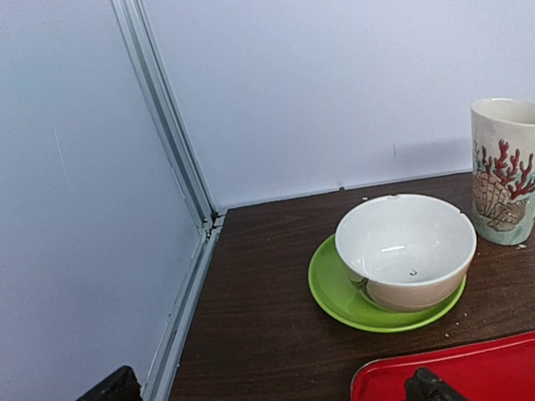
Which way must the white bowl seen at (410, 243) move to be centred horizontally in the photo, right or left?
Answer:
left
Which side of the jaws is the shell-printed mug on in the picture, left or right?
Answer:
right
Is the white bowl seen at (410, 243) located up or down from the dark red tray seen at (511, 376), as seen in the picture?
Answer:
up
Where the white bowl seen at (410, 243) is the reference, is the dark red tray seen at (511, 376) right or left of it in the photo?
Answer:
right
In the photo, compared with the shell-printed mug, is the white bowl seen at (410, 243) down or up?
Answer:
down
Is the dark red tray seen at (511, 376) closer to the camera or farther from it than the white bowl seen at (410, 243)?
Answer:
closer
